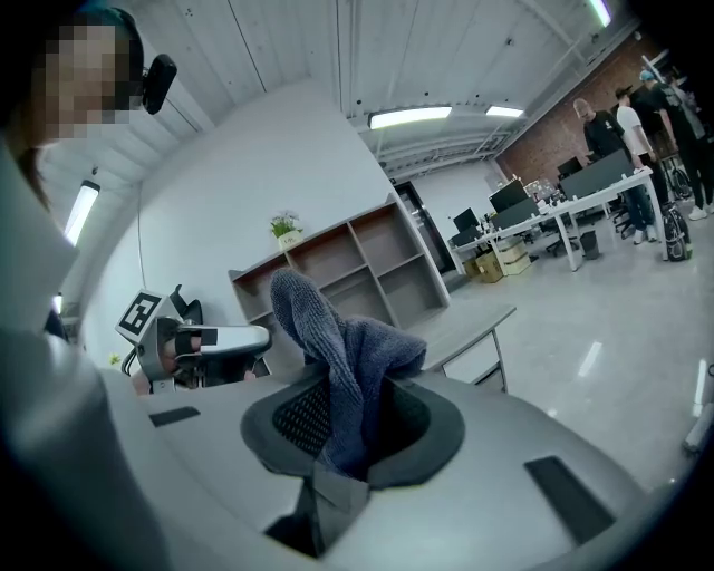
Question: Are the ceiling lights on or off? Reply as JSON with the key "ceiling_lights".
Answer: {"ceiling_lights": "on"}

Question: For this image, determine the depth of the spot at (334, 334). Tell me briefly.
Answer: 8.7 centimetres from the camera.

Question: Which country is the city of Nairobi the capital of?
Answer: Nairobi is the capital of Kenya.

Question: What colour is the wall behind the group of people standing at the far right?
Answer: Reddish brown

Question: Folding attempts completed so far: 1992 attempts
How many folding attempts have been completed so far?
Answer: 1992 attempts

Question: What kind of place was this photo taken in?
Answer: It looks like a large open office or workshop with people and desks in the background.

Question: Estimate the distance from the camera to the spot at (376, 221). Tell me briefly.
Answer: That's 84.7 centimetres.

